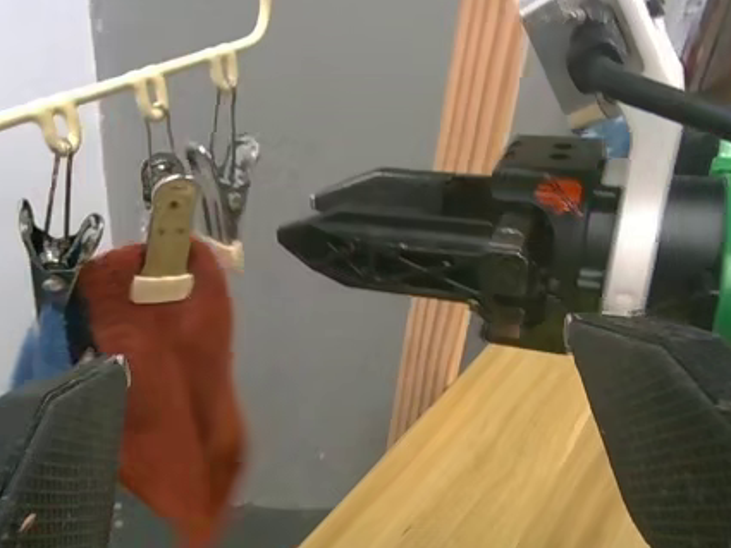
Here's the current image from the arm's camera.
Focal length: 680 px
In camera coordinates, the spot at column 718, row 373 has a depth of 3 inches.
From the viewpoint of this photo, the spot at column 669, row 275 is 7 inches away.
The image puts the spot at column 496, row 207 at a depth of 8 inches.
